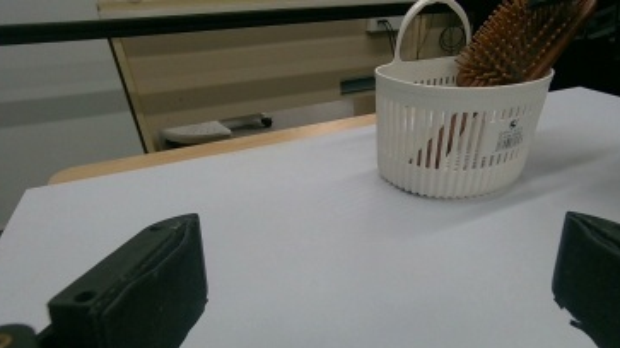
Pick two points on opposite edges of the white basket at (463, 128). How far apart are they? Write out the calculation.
Physical span ≈ 14.3 cm
Opposite edges: (376, 78), (535, 129)
Span in the image = sqrt((535 - 376)^2 + (129 - 78)^2) = 167 px
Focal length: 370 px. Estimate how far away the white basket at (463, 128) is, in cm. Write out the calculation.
Distance from the camera = focal length * physical span / span in the image = 370 * 14.3 / 167 = 31.7 cm
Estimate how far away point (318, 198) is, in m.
0.336
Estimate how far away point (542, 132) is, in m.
0.465
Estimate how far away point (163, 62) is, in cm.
124.3
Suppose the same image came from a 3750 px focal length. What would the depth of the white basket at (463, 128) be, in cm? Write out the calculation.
Distance from the camera = focal length * physical span / span in the image = 3750 * 14.3 / 167 = 321.1 cm
